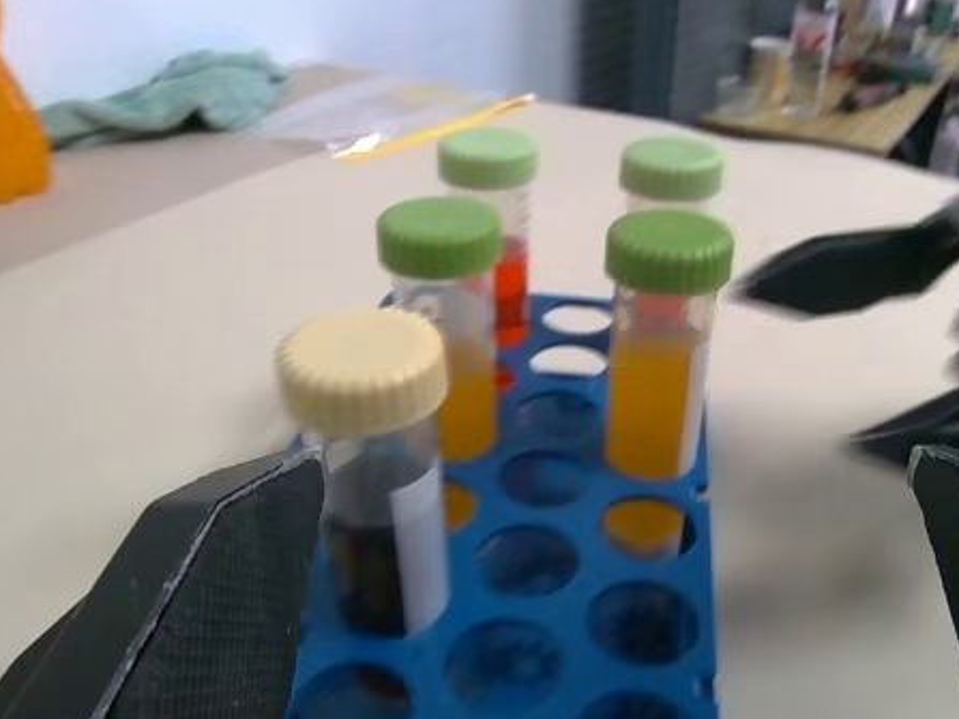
How wide does the hand have to open to take the green cap at pixel [661, 250]? roughly 3 cm
Please tell me the depth of the green cap at pixel [661, 250] as seen from the camera. roughly 21 cm
